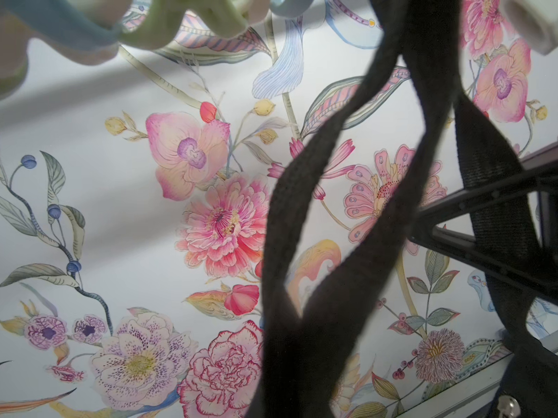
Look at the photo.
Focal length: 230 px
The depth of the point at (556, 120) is 311 millimetres.
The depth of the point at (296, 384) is 68 millimetres.
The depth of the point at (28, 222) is 241 millimetres.
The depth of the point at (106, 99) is 234 millimetres.
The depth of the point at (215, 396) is 310 millimetres.
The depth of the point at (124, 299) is 268 millimetres.
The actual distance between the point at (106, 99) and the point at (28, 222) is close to 135 millimetres.
